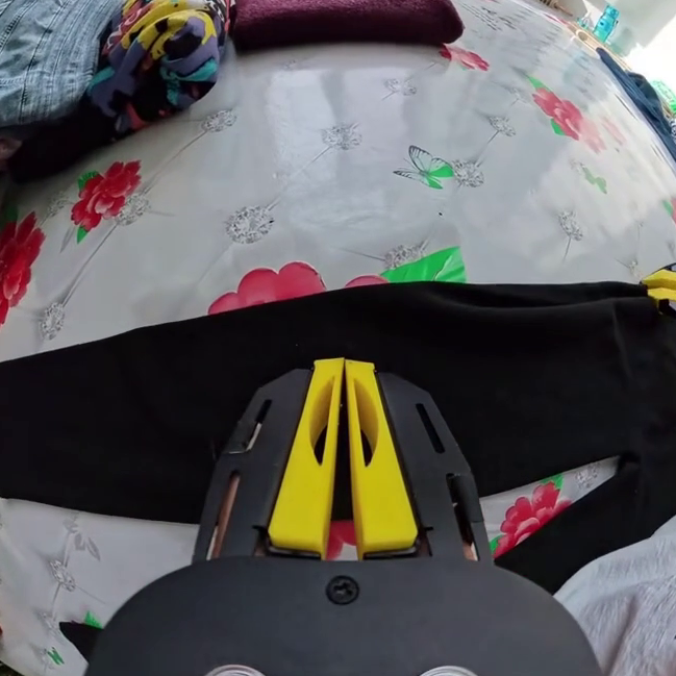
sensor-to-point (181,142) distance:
237 millimetres
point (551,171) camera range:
262 millimetres
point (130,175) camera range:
228 millimetres
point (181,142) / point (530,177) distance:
366 millimetres
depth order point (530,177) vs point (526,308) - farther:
point (530,177)
